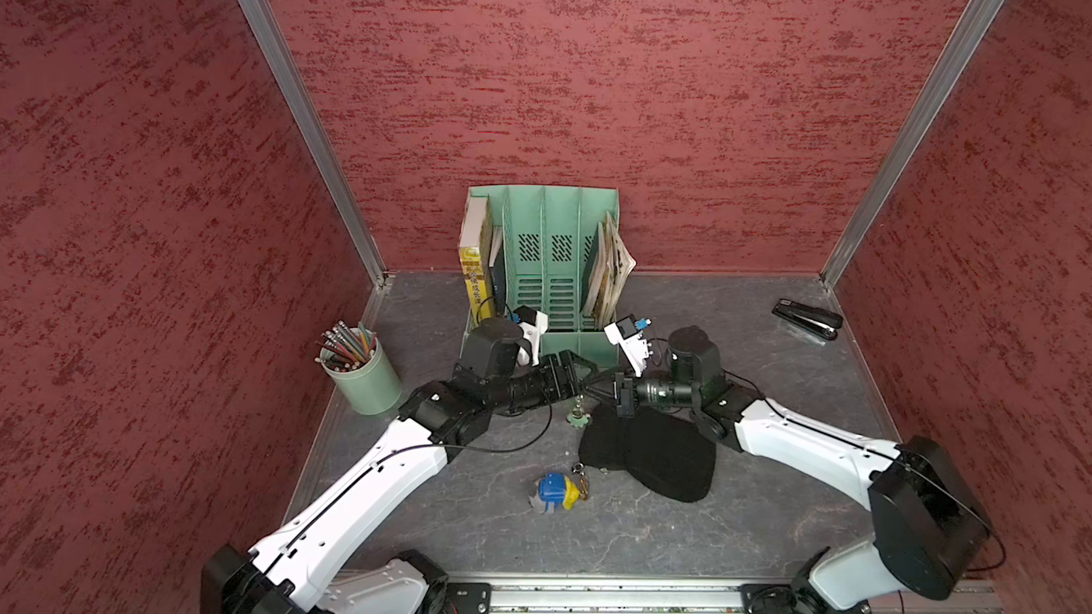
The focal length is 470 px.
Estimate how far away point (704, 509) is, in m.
0.860
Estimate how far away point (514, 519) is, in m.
0.850
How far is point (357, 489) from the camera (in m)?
0.457
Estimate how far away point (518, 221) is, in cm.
109.2
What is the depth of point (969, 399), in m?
0.820
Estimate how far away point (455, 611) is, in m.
0.747
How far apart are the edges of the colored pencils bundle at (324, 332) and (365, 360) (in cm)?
9.0
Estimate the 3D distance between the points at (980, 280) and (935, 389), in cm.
22.5
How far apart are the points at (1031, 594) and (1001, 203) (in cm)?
60.4
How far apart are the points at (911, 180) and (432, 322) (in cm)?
109.6
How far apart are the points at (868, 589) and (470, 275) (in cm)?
79.9
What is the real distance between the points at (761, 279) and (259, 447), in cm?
115.1
